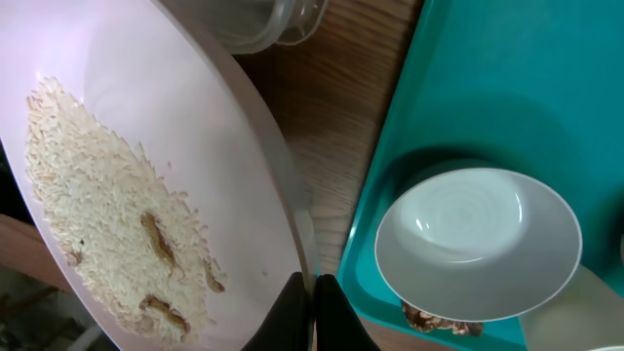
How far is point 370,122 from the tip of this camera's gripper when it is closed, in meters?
0.157

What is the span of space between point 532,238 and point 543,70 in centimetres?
10.9

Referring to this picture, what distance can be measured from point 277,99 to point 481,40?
0.139m

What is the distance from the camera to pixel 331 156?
0.807 ft

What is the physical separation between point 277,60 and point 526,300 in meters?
0.237

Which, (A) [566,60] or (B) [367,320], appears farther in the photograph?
(B) [367,320]

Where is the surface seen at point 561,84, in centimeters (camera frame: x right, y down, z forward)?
(15.2, -5.7, 19.2)

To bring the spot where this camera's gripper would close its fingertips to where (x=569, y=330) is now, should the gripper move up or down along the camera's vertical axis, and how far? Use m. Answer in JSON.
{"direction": "down", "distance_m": 0.057}

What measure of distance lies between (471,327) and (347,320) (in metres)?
0.257

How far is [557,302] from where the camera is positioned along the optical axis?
205mm

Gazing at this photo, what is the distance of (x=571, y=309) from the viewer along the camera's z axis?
0.195 meters

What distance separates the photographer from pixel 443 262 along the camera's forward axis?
252mm

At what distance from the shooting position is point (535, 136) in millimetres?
207

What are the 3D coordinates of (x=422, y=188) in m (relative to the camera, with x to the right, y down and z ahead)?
(0.081, 0.009, 0.233)

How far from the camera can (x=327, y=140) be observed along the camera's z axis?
0.791 ft

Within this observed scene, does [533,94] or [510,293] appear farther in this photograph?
[510,293]

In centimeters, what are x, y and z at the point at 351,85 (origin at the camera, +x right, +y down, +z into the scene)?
(2.7, -6.4, 22.1)

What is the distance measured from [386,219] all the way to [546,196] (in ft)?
0.323

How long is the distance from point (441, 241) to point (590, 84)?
13.9cm

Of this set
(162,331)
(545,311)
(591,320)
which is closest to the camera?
(162,331)

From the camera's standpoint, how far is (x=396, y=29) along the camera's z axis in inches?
7.91

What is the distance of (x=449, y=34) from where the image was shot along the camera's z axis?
193 mm

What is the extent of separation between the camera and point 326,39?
0.212m

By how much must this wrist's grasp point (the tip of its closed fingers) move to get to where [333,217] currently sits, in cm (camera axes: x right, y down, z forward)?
(1.8, 0.1, 17.3)

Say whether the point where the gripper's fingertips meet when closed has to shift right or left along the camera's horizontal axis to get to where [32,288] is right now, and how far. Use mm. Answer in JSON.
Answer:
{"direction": "left", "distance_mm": 1375}

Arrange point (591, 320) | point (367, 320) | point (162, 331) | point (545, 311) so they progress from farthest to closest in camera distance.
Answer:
point (367, 320) → point (545, 311) → point (591, 320) → point (162, 331)

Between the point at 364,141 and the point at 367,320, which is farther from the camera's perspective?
the point at 367,320
